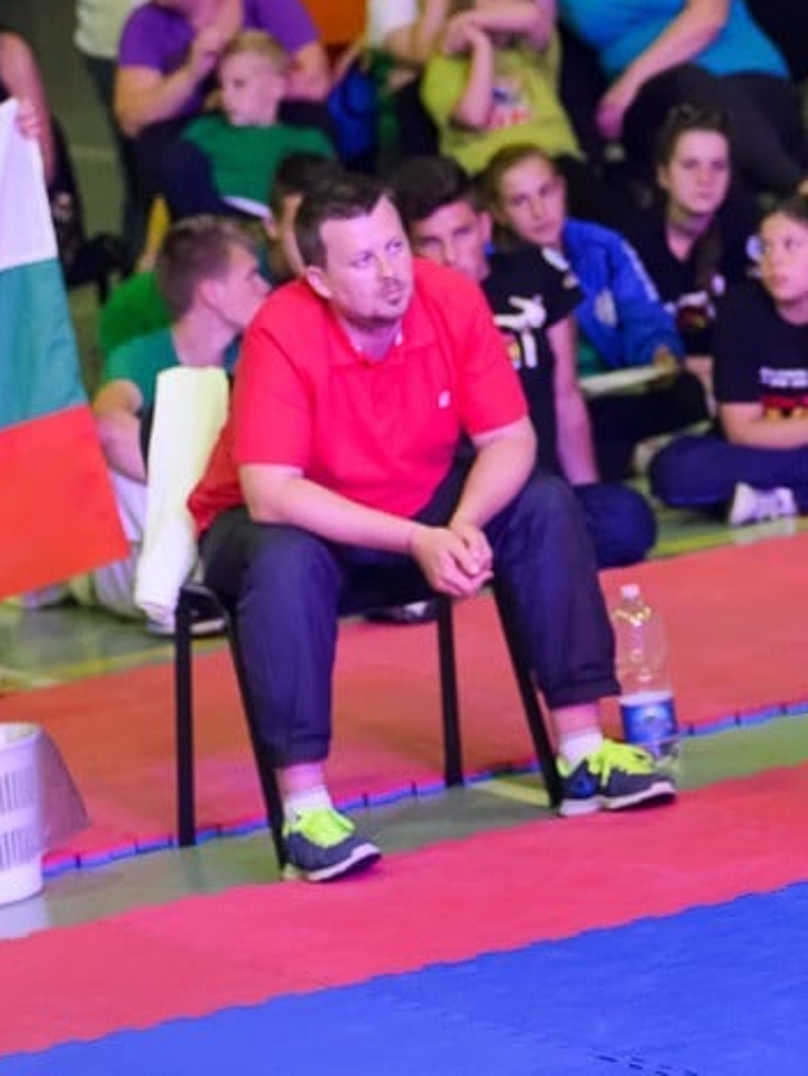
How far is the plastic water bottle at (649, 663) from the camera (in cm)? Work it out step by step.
Endpoints: (627, 582), (656, 762)
Real size ≈ 36.5 cm
Apparent size = √((656 - 627)² + (762 - 582)²) = 182 px
Focal length ≈ 5570 px
Distance = focal length × real size / apparent size = 5570 × 36.5 / 182 = 1117.1 cm
